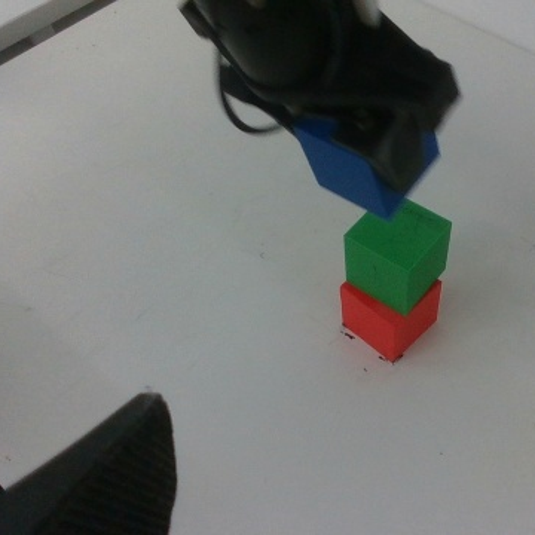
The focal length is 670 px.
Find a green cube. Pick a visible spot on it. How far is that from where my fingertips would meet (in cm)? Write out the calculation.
Where the fingertips would meet: pixel (379, 445), depth ≈ 11.9 cm
Green cube: pixel (396, 250), depth ≈ 40.6 cm
Ahead = object depth - fingertip depth = 40.6 - 11.9 = 28.7 cm
Right of the fingertips ≈ 2.6 cm
Down from the fingertips ≈ -4.1 cm
Distance = sqrt(ahead^2 + right^2 + down^2) = sqrt(28.7^2 + 2.6^2 + (-4.1)^2) = 29.1 cm
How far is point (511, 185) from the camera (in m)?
0.576
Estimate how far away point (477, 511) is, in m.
0.418
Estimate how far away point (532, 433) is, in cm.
44.6
